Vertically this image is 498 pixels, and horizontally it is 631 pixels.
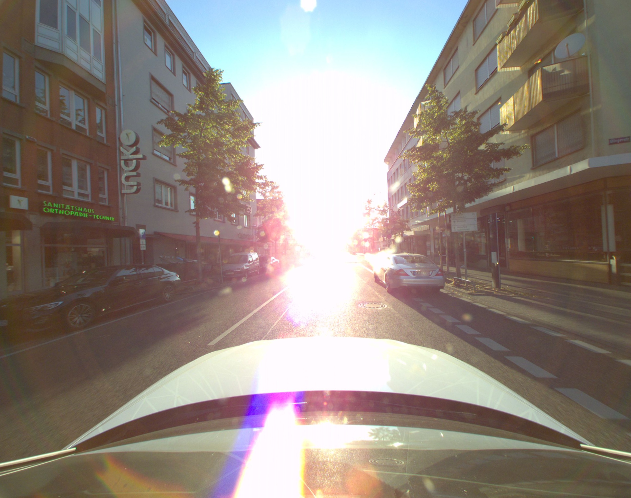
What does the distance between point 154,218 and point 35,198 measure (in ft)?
18.0

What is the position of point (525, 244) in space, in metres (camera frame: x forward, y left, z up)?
(11.90, -10.37, 0.15)

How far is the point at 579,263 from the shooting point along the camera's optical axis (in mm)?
9000

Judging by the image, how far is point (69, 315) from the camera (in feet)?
17.2

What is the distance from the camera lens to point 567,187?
9347 mm

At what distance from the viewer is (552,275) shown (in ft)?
33.3

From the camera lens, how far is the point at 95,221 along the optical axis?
34.0 ft

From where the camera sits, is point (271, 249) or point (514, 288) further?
point (271, 249)

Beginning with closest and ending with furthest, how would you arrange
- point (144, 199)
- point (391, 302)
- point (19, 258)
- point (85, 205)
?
point (391, 302)
point (19, 258)
point (85, 205)
point (144, 199)

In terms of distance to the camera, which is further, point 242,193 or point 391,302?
point 242,193

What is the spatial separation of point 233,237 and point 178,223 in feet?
27.6

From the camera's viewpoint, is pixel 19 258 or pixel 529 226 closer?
pixel 19 258

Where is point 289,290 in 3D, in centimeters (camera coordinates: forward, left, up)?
(910, 117, -163)

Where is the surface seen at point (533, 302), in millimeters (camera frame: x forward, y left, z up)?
(6535, -5901, -1508)

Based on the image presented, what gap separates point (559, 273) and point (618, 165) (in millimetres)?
4647

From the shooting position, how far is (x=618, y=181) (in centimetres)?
799

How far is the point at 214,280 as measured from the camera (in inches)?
597

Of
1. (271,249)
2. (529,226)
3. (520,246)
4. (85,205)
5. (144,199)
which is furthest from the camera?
(271,249)

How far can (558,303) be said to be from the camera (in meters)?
6.31

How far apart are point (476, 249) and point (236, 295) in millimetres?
15389

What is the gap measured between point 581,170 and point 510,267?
700 centimetres

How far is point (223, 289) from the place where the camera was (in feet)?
36.2

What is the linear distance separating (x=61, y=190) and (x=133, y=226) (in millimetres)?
3432
